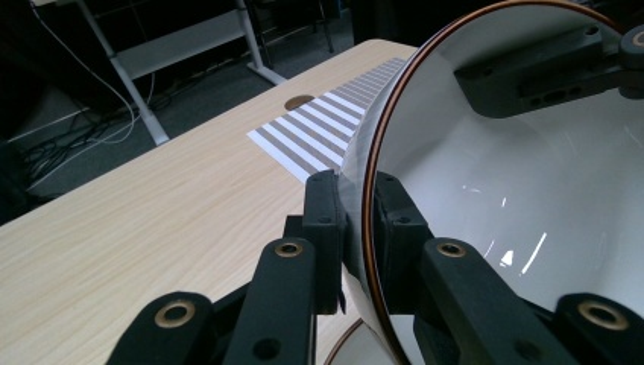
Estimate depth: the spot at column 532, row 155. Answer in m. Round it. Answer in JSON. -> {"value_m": 0.14}
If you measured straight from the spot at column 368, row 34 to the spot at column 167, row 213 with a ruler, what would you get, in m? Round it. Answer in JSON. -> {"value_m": 1.51}
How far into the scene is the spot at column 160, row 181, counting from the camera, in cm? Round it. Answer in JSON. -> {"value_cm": 43}
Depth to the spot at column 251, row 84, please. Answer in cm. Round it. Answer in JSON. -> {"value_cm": 211}
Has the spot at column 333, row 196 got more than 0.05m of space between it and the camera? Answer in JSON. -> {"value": true}
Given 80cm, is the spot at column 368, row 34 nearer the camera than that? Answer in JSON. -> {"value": false}
